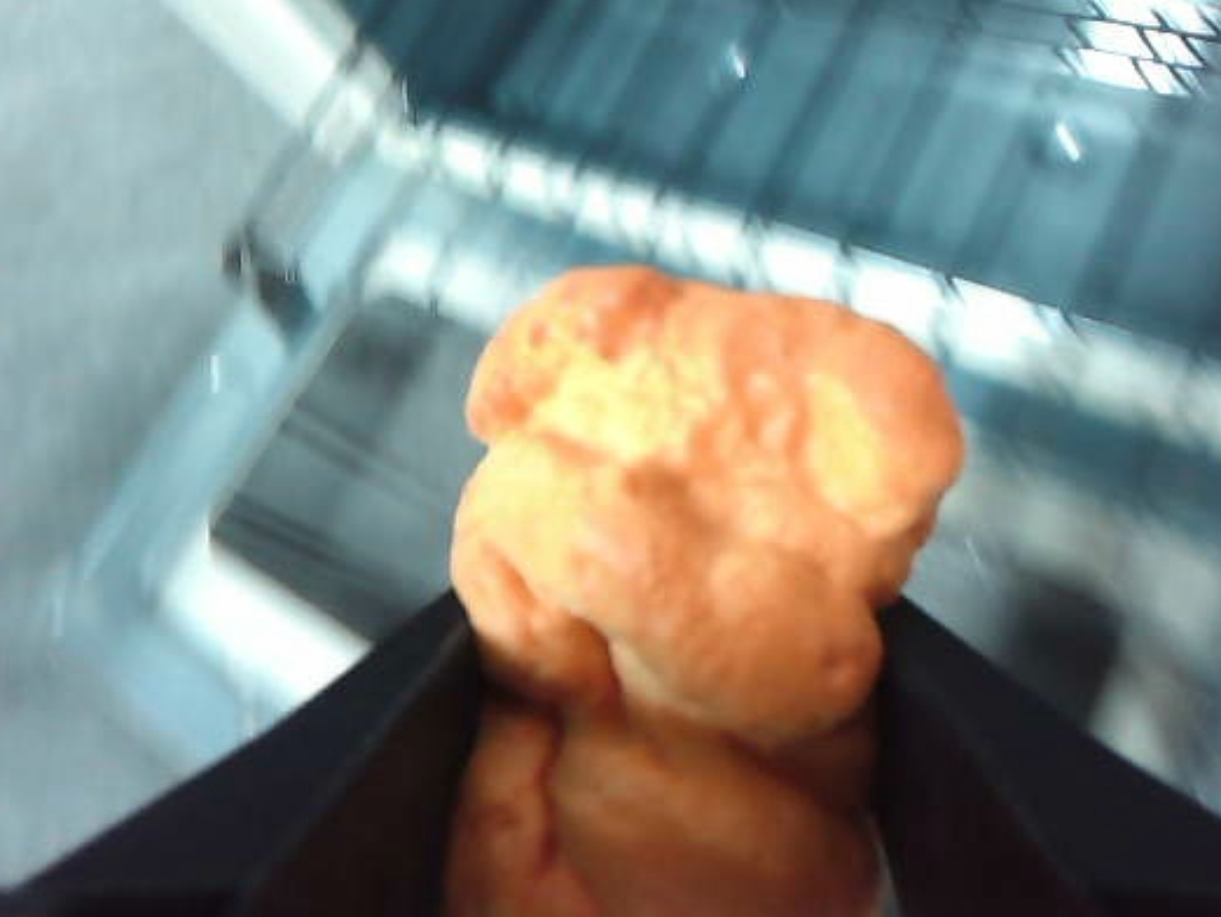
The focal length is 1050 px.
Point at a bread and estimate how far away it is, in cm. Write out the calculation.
Pixel: (705, 497)
Endpoints: (451, 580), (879, 628)
Size in the image = √((879 - 451)² + (628 - 580)²) = 431 px
True size ≈ 4.1 cm
Depth = focal length × true size / size in the image = 1050 × 4.1 / 431 = 10.0 cm
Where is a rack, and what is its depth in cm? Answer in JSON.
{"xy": [880, 5], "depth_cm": 30.9}
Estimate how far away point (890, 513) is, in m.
0.10
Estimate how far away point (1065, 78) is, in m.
0.29
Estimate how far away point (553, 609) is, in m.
0.10
